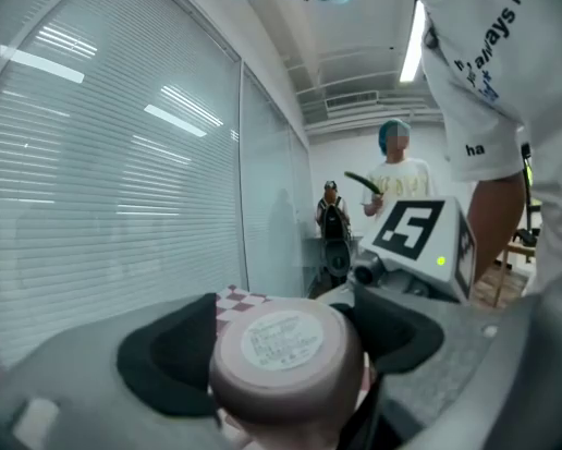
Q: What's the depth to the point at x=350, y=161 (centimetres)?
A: 326 cm.
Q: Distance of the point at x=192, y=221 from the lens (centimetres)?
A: 69 cm.
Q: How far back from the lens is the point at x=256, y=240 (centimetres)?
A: 121 cm.
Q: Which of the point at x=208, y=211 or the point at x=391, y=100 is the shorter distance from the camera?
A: The point at x=208, y=211.
